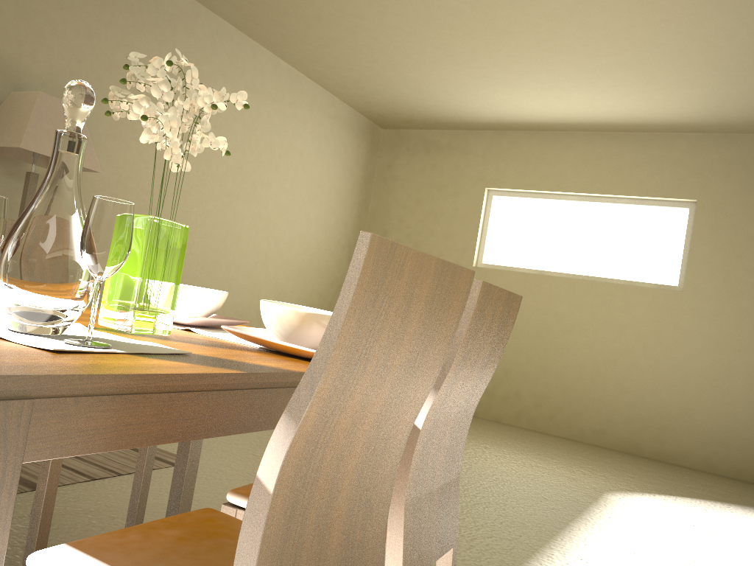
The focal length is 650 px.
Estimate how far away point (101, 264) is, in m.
0.997
